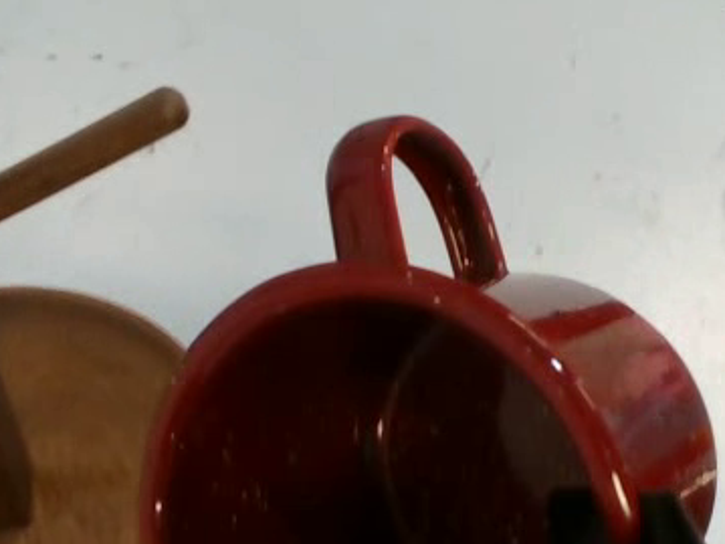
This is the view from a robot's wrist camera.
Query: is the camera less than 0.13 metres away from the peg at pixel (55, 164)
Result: No
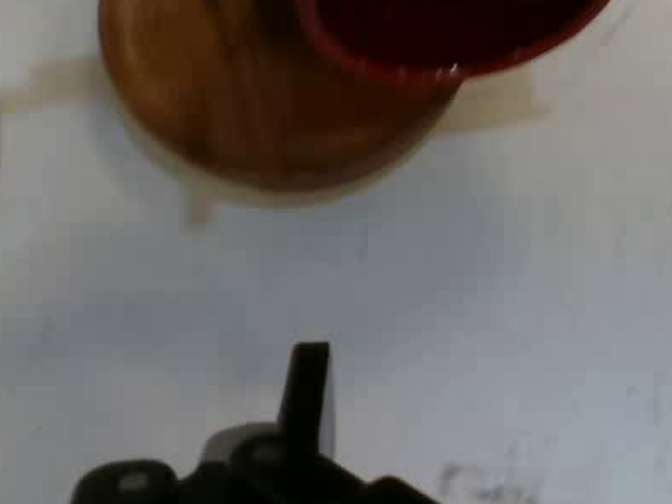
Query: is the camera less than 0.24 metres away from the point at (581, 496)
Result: No
